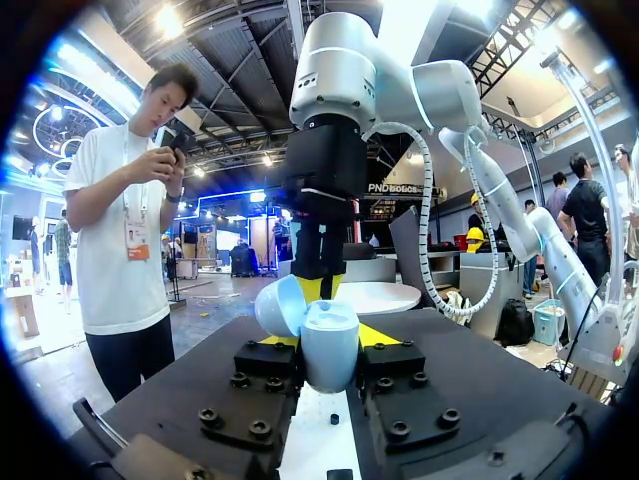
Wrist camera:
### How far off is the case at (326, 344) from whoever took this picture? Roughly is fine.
Approximately 0.1 m.

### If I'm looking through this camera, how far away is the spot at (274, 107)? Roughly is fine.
The spot at (274, 107) sits about 4.8 m away.

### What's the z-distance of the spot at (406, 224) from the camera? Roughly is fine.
1.1 m from the camera.

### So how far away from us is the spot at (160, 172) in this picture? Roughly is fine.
The depth is 0.3 m.

